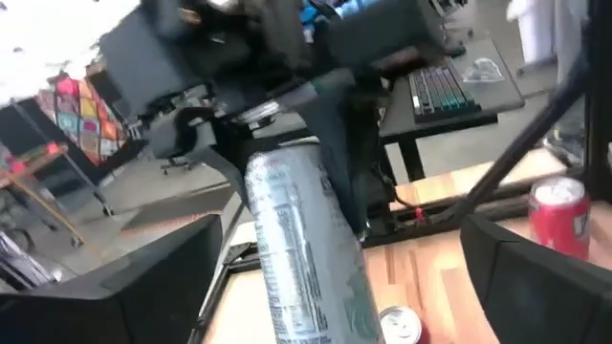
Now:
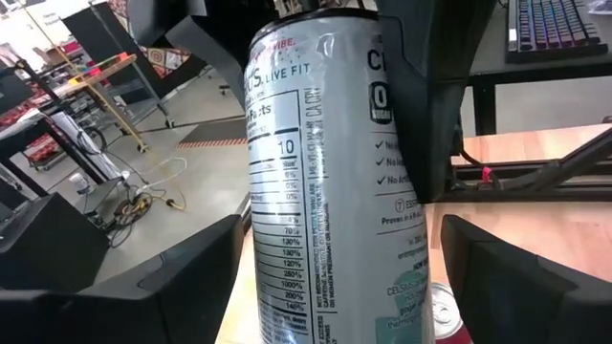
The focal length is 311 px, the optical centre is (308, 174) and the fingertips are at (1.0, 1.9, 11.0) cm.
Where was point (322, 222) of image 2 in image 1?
[305, 251]
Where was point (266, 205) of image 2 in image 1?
[271, 248]
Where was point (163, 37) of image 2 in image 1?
[181, 154]
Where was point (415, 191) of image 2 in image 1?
[352, 230]
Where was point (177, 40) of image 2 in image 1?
[191, 156]
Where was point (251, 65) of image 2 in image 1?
[253, 172]
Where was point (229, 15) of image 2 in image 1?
[228, 141]
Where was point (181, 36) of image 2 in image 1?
[196, 155]
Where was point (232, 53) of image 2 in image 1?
[233, 163]
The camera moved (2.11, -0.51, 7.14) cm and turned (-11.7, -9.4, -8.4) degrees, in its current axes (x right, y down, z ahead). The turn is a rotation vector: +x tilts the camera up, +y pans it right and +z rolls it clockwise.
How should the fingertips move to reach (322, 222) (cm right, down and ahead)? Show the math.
Same point in image 1: (305, 251)
Lens distortion: small
With the camera's turn undone = (305, 251) rotated by (11.7, 9.4, 8.4) degrees = (349, 189)
Disparity in y = 189 - 222 = -33 px
Pixels from centre = 189 - 174 = 15 px
Depth = (focal length * move down - pixels from centre * move ahead) / disparity = (311 * (-0.51) - 15 * 7.14) / (-33) = (-158.61 - 107.1) / (-33) = -265.71 / (-33) = 8.1 cm
Right of the camera = (x - centre x) * depth / focal length = (322 - 308) * 8.1 / 311 = 0.4 cm
Down from the camera = (y - centre y) * depth / focal length = (222 - 174) * 8.1 / 311 = 1.3 cm
From the fingertips = (right, down, depth) - fingertips = (0.4, 1.3, 8.1) - (1.0, 1.9, 11.0) = (-0.6, -0.6, -2.9) cm
Between the fingers? maybe
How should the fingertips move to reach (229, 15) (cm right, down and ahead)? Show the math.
Same point in image 1: (228, 141)
Lens distortion: small
With the camera's turn undone = (228, 141) rotated by (11.7, 9.4, 8.4) degrees = (289, 68)
Disparity in x = 289 - 229 = 60 px
Pixels from centre = 289 - 308 = -19 px
Depth = (focal length * move right - pixels from centre * move ahead) / disparity = (311 * 2.11 - (-19) * 7.14) / 60 = (656.21 - (-135.66)) / 60 = 791.87 / 60 = 13.2 cm
Right of the camera = (x - centre x) * depth / focal length = (229 - 308) * 13.2 / 311 = -3.4 cm
Down from the camera = (y - centre y) * depth / focal length = (15 - 174) * 13.2 / 311 = -6.7 cm
From the fingertips = (right, down, depth) - fingertips = (-3.4, -6.7, 13.2) - (1.0, 1.9, 11.0) = (-4.4, -8.6, 2.2) cm
Between the fingers? no
